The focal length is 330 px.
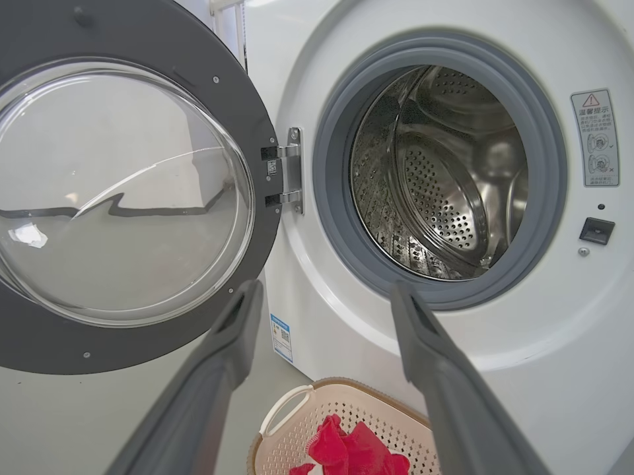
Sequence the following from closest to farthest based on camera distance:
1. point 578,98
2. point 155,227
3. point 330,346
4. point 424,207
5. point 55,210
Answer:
point 578,98, point 55,210, point 155,227, point 330,346, point 424,207

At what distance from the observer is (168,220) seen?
0.41m

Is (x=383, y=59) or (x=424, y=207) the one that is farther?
(x=424, y=207)

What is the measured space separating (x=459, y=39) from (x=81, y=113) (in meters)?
0.39

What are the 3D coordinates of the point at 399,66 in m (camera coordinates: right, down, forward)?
(0.094, -0.195, 0.366)

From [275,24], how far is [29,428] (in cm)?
84.0

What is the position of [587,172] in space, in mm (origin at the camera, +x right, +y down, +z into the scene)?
(239, -58, 281)

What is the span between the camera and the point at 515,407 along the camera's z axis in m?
0.37

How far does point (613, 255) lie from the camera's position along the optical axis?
0.28 m

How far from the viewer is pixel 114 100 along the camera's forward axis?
1.127 ft

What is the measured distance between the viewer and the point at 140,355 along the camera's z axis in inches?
17.34

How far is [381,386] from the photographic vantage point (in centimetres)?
52.6

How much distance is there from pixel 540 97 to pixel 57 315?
55.8 cm

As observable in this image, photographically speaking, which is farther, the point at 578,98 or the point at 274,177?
the point at 274,177

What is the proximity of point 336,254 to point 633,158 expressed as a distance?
0.37 metres

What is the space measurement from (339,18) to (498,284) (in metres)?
0.37

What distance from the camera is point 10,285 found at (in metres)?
0.34

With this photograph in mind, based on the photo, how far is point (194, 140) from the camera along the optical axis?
0.41m

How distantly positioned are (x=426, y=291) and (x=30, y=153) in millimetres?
480

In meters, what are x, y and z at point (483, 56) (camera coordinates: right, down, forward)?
(0.158, -0.173, 0.304)

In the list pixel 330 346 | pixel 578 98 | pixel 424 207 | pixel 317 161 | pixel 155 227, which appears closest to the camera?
pixel 578 98

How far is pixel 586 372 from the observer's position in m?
0.31

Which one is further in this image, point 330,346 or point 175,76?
point 330,346
